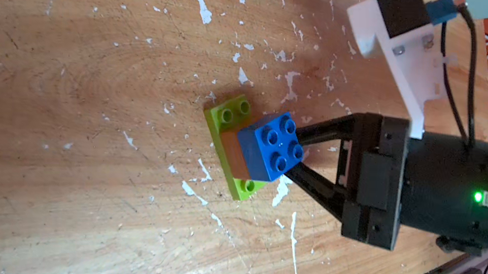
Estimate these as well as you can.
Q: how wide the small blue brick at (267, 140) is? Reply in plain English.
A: The true width of the small blue brick at (267, 140) is 3.7 centimeters.
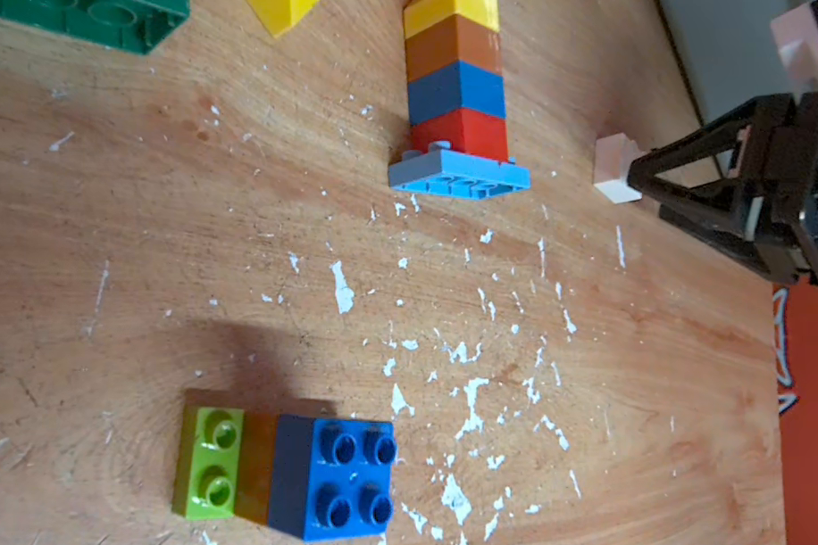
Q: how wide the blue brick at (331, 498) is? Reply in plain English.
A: The true width of the blue brick at (331, 498) is 3.6 centimeters.
